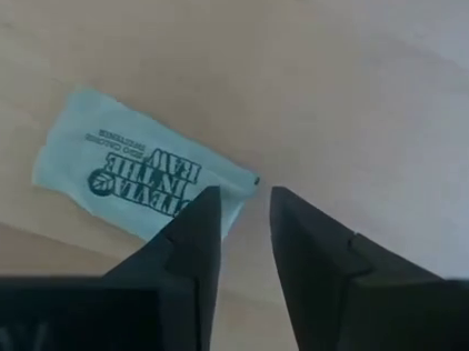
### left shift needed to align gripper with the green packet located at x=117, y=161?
yes

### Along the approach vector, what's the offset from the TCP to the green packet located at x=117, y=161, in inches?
0.3 inches

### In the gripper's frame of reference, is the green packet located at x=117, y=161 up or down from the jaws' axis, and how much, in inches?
0.5 inches up

